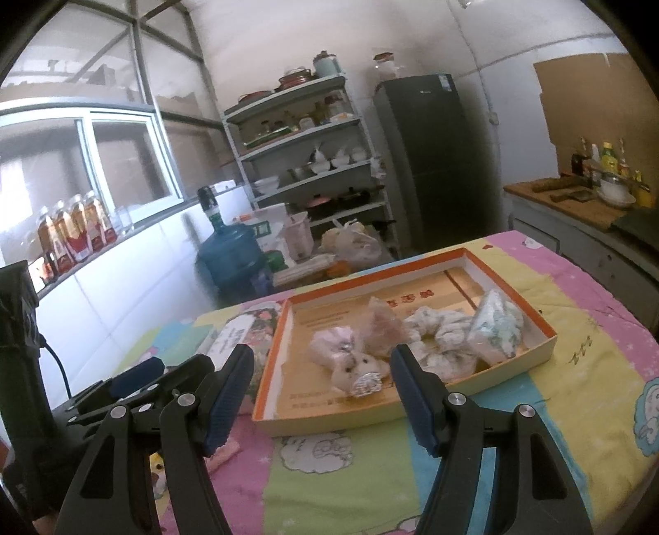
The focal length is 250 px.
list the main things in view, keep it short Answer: Box, wrapped items, tablecloth, water jug, shelves, fridge, counter, bottles, window, gripper
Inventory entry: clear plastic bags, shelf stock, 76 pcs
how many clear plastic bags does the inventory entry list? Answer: 76 pcs
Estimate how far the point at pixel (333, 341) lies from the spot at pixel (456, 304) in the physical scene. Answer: 16.8 cm.
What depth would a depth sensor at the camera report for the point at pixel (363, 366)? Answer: 22.6 cm.
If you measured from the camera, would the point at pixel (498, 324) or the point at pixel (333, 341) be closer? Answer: The point at pixel (498, 324).
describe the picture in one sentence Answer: A black gripper faces an open orange-edged box of plastic-wrapped items on a colourful tablecloth, in a kitchen with shelves, a dark fridge and a window.
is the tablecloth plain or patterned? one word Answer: Patterned
